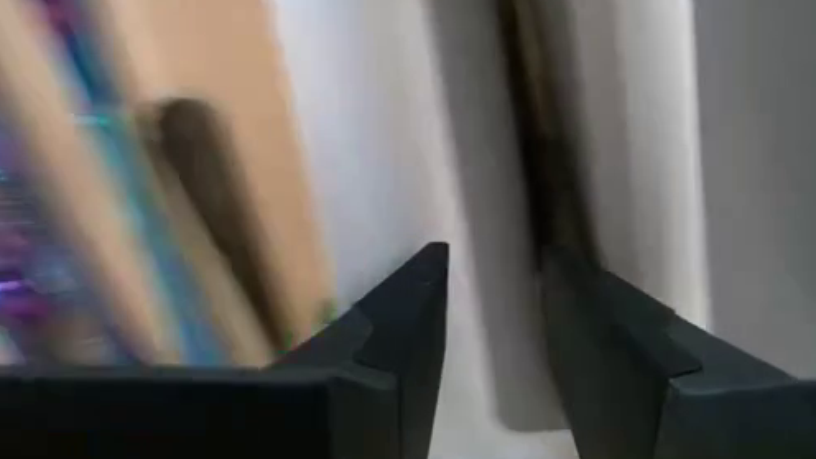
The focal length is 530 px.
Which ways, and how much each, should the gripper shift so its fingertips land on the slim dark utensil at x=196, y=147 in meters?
Left by 0.076 m; up by 0.015 m; forward by 0.037 m
